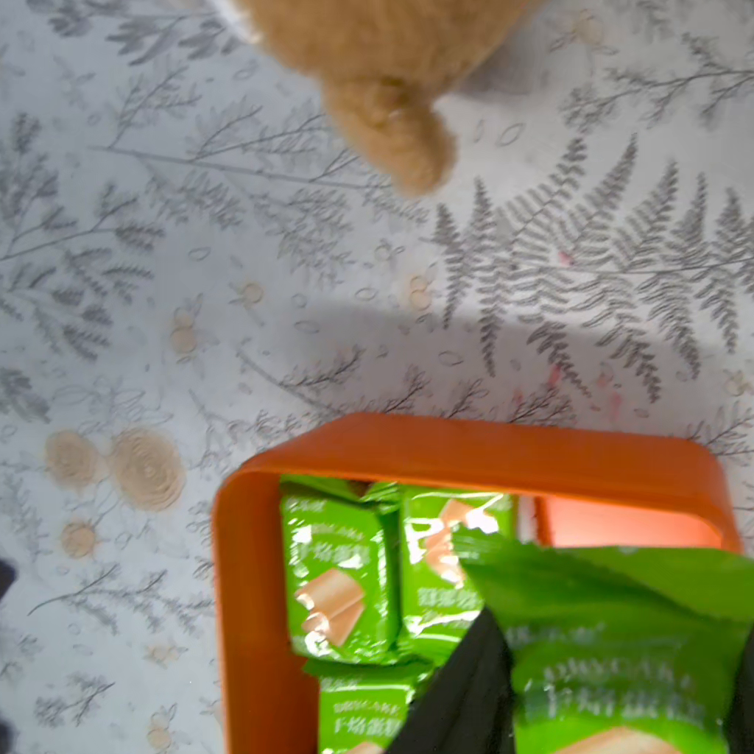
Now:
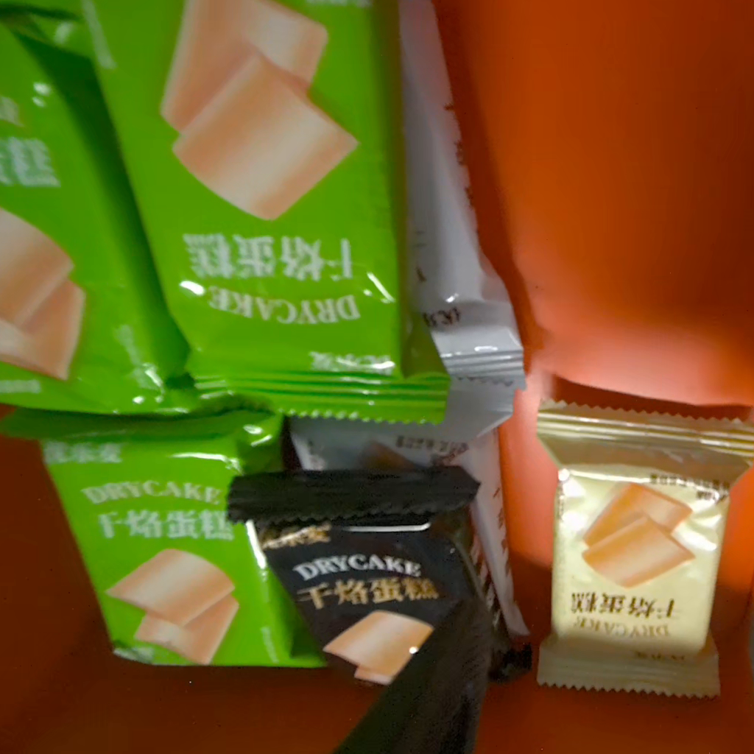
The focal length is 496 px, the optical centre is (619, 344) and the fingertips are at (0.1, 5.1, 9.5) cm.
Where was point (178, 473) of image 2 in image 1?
[381, 697]
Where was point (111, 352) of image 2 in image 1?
[367, 633]
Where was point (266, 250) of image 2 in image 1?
[452, 595]
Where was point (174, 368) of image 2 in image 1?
[392, 641]
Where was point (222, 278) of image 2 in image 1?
[430, 605]
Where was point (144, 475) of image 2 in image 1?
[364, 697]
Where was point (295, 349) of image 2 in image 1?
[450, 635]
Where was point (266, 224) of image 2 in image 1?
[454, 585]
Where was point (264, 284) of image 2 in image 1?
[447, 609]
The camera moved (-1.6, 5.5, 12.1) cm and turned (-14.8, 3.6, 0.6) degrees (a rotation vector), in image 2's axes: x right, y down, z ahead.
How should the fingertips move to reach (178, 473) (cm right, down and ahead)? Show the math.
Same point in image 1: (381, 697)
Lens distortion: small
Without the rotation = (381, 697) rotated by (14.8, -3.6, -0.6) degrees = (379, 540)
Shift in x = 379 - 178 = 201 px
Pixels from centre = 379 - 619 = -240 px
Depth = (focal length * move right - pixels from centre * move ahead) / shift = (496 * (-1.6) - (-240) * 12.1) / 201 = (-793.6 - (-2904)) / 201 = 2110.4 / 201 = 10.5 cm
Right of the camera = (x - centre x) * depth / focal length = (178 - 619) * 10.5 / 496 = -9.3 cm
Down from the camera = (y - centre y) * depth / focal length = (473 - 344) * 10.5 / 496 = 2.7 cm
From the fingertips = (right, down, depth) - fingertips = (-9.3, 2.7, 10.5) - (0.1, 5.1, 9.5) = (-9.4, -2.4, 1.0) cm
Between the fingers? no
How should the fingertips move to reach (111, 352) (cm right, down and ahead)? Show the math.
Same point in image 1: (367, 633)
Lens distortion: small
Without the rotation = (367, 633) rotated by (14.8, -3.6, -0.6) degrees = (358, 490)
Shift in x = 358 - 111 = 247 px
Pixels from centre = 358 - 619 = -261 px
Depth = (focal length * move right - pixels from centre * move ahead) / shift = (496 * (-1.6) - (-261) * 12.1) / 247 = (-793.6 - (-3158.1)) / 247 = 2364.5 / 247 = 9.6 cm
Right of the camera = (x - centre x) * depth / focal length = (111 - 619) * 9.6 / 496 = -9.8 cm
Down from the camera = (y - centre y) * depth / focal length = (352 - 344) * 9.6 / 496 = 0.2 cm
From the fingertips = (right, down, depth) - fingertips = (-9.8, 0.2, 9.6) - (0.1, 5.1, 9.5) = (-9.9, -4.9, 0.1) cm
Between the fingers? no
